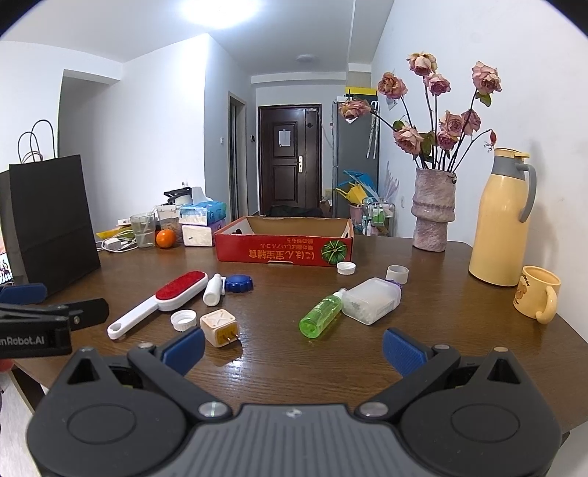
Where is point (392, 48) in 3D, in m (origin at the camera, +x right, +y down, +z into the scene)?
(0.887, -1.982, 1.792)

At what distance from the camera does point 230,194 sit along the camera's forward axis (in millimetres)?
3796

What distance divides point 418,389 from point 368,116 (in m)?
3.440

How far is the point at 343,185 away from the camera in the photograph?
3.014m

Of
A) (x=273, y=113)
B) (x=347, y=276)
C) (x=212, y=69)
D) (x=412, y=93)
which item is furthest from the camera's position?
(x=273, y=113)

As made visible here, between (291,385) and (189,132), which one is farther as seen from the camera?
(189,132)

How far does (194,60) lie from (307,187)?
3079 mm

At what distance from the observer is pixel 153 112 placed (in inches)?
103.47

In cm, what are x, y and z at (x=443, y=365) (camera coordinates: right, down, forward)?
(4.6, 3.1, 7.2)

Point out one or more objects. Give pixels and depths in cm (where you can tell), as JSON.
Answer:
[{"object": "blue cap", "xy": [239, 283], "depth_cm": 50.7}, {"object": "open red cardboard box", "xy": [283, 250], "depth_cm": 63.0}, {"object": "white cap", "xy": [183, 319], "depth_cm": 38.7}, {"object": "green bottle", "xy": [320, 316], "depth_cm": 37.7}, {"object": "clear plastic container", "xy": [371, 301]}, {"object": "small white bottle", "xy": [213, 290], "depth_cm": 45.7}]

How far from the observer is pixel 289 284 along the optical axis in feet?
1.783

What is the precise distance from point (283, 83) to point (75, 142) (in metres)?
3.710

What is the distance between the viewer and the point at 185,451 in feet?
0.133

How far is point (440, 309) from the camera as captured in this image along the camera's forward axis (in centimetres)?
43.1

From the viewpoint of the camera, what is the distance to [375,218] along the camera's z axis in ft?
7.057

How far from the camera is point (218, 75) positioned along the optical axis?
2795 mm

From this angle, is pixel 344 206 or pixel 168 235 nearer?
pixel 168 235

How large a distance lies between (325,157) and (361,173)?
2.089 metres
